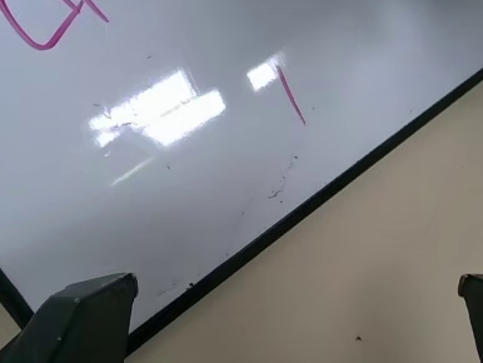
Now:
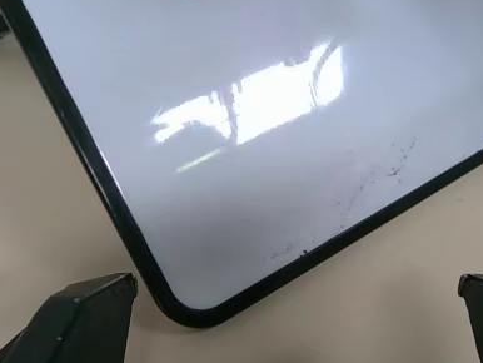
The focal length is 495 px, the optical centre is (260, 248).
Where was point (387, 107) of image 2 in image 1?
[263, 130]
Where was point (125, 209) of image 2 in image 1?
[2, 270]
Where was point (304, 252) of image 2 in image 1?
[191, 285]
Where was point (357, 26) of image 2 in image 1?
[225, 54]
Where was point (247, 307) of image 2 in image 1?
[139, 346]
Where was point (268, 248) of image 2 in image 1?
[154, 286]
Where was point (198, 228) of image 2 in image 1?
[80, 277]
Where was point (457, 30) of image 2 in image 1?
[327, 45]
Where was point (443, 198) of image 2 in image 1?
[327, 211]
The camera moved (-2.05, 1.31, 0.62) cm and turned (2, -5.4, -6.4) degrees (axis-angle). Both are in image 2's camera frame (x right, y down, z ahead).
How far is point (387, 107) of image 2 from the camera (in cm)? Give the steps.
Match in image 1: (263, 130)
Lens distortion: small
Without the rotation = (263, 130) rotated by (-2, 5.4, 6.4) degrees = (322, 151)
Shift in x = 322 - 387 = -65 px
Pixels from centre = 322 - 260 = 62 px
Depth = (focal length × move right - pixels from centre × move ahead) / shift = (495 × (-2.05) - 62 × 0.62) / (-65) = (-1014.75 - 38.44) / (-65) = -1053.19 / (-65) = 16.2 cm
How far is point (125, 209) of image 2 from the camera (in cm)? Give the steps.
Match in image 1: (2, 270)
Lens distortion: small
Without the rotation = (2, 270) rotated by (-2, 5.4, 6.4) degrees = (57, 261)
Shift in x = 57 - 125 = -68 px
Pixels from centre = 57 - 260 = -203 px
Depth = (focal length × move right - pixels from centre × move ahead) / shift = (495 × (-2.05) - (-203) × 0.62) / (-68) = (-1014.75 - (-125.86)) / (-68) = -888.89 / (-68) = 13.1 cm
